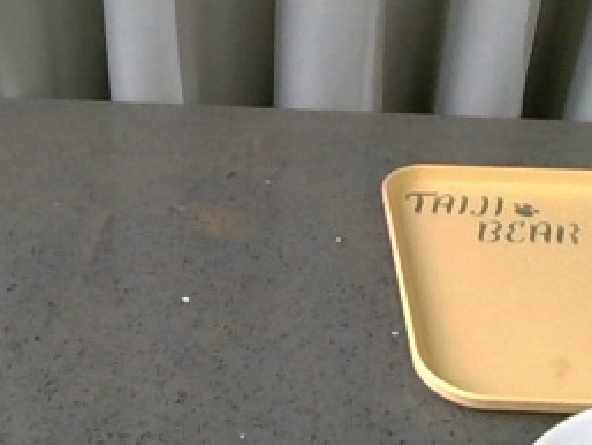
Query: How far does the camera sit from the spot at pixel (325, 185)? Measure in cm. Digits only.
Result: 63.5
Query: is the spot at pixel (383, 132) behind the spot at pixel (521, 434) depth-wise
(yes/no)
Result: Yes
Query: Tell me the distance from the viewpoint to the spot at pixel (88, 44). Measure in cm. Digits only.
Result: 73.3
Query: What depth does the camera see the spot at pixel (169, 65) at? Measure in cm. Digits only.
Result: 70.3
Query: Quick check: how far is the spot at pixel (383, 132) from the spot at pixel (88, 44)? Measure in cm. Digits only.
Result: 24.6
